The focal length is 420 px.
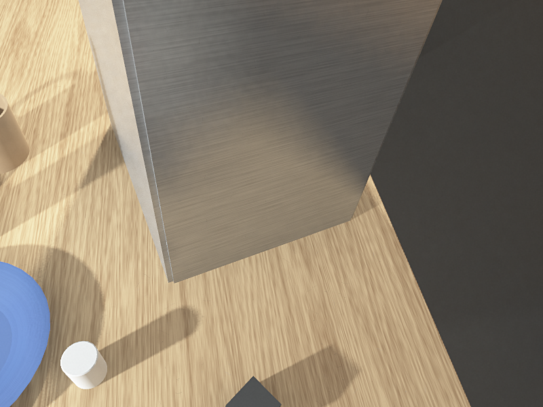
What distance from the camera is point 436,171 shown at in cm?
161.9

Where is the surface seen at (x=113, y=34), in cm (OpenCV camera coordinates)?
(-11.1, -11.8, 29.5)

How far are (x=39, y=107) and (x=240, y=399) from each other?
577 mm

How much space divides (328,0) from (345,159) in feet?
0.67

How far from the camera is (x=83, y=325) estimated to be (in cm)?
48.5

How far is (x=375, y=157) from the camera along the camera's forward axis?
512mm

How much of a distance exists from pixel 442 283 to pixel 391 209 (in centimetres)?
30.3

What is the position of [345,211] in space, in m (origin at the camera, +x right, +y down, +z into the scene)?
(0.102, 0.011, 0.587)

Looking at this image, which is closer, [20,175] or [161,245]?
[161,245]

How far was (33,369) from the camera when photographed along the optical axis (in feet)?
1.40

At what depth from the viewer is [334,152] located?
0.47 m

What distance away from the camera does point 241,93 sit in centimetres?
34.4

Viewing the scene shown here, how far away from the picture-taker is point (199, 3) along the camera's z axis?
27.2 centimetres

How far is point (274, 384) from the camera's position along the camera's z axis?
46.5cm

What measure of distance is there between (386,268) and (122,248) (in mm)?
352

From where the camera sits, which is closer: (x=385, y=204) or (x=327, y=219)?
(x=327, y=219)

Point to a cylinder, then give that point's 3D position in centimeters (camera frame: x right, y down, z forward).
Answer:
(84,365), at (-18.4, 15.9, 41.5)

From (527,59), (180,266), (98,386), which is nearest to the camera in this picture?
(98,386)
